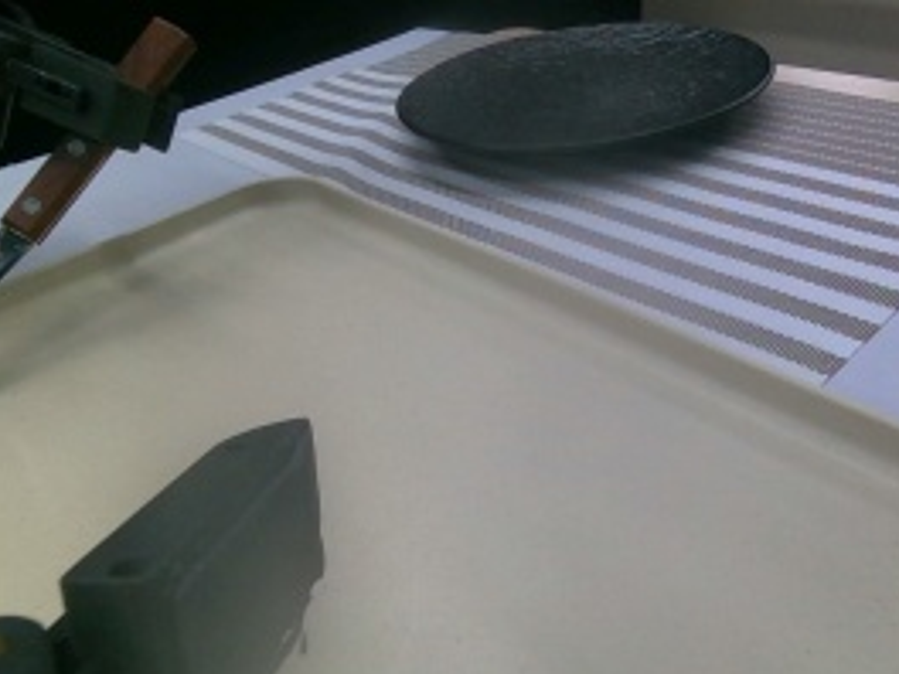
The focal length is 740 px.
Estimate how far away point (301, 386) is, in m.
0.25
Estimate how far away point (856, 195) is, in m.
0.32
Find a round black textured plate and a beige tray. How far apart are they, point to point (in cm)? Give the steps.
Round black textured plate: pixel (573, 90), depth ≈ 43.7 cm
Beige tray: pixel (635, 634), depth ≈ 16.4 cm
Difference across the image ≈ 23.8 cm
Depth difference = 43.7 − 16.4 = 27.3 cm
Distance = √(difference across the image² + depth difference²) = √(23.8² + 27.3²) = 36.2 cm
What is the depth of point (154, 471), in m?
0.23
